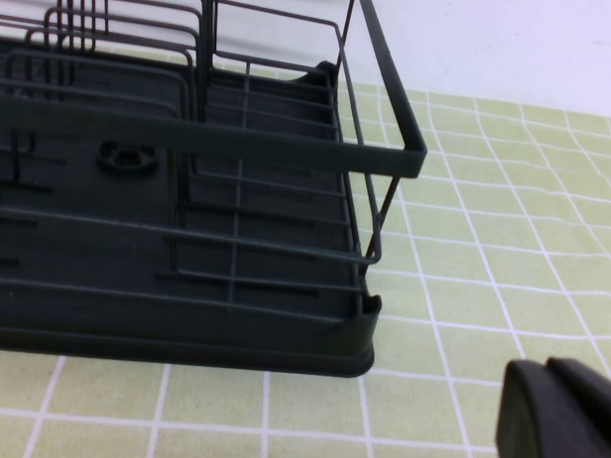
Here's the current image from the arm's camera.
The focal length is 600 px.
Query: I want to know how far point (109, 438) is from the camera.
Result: about 0.250 m
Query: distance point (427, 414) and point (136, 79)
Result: about 0.325 m
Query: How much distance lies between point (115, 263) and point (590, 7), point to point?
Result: about 0.457 m
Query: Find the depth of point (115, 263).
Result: about 0.311 m
